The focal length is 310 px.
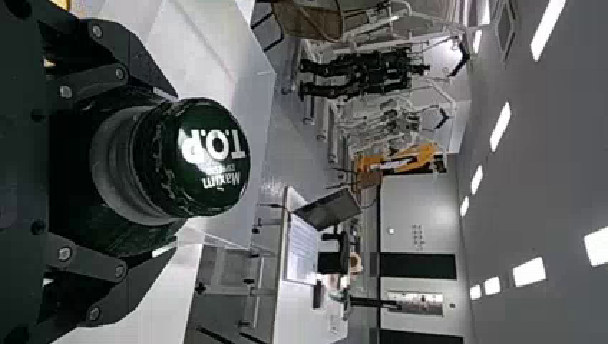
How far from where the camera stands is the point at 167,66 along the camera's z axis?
15.83 inches
